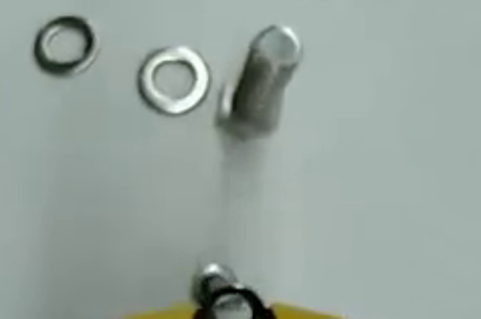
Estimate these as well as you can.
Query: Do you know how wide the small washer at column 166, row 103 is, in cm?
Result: 3.4
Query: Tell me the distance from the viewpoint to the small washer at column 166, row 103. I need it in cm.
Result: 20.9
